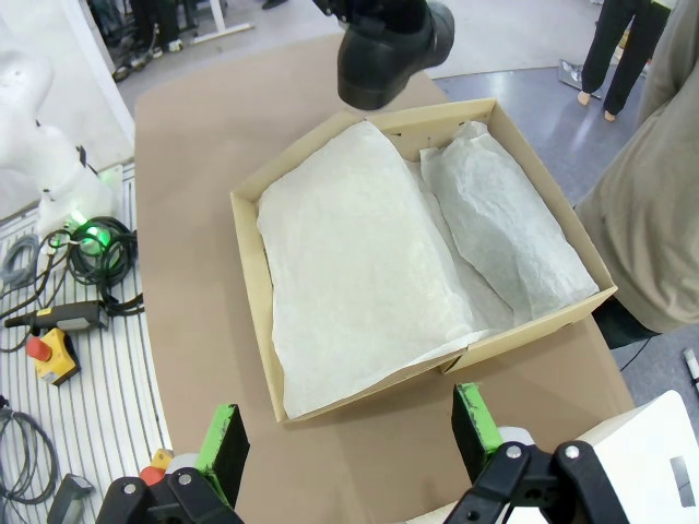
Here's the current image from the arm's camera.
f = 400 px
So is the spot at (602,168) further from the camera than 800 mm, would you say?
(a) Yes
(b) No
(a) Yes

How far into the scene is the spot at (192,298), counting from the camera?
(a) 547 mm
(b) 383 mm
(a) 547 mm

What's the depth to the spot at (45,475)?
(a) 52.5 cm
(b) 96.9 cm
(a) 52.5 cm

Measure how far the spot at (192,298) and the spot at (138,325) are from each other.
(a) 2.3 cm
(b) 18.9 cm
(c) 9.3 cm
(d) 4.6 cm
(b) 18.9 cm

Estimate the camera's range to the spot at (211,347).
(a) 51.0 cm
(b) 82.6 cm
(a) 51.0 cm

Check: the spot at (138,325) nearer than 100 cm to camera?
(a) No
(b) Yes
(b) Yes

